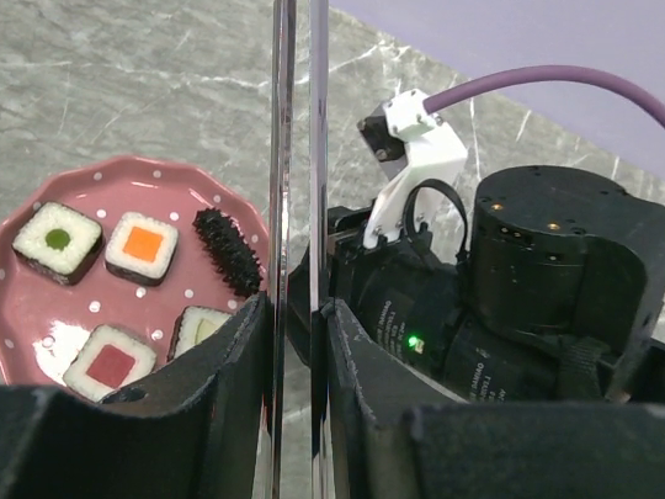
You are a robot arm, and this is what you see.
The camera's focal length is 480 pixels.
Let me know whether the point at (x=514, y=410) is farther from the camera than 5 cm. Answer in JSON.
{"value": false}

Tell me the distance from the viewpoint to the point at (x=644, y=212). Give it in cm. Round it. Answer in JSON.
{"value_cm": 17}

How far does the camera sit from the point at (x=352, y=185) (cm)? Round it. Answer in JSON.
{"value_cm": 45}

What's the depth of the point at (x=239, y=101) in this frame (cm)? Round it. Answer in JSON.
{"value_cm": 43}

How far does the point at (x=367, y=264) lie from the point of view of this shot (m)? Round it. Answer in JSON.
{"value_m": 0.25}

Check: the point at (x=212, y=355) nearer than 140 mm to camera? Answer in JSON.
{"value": true}

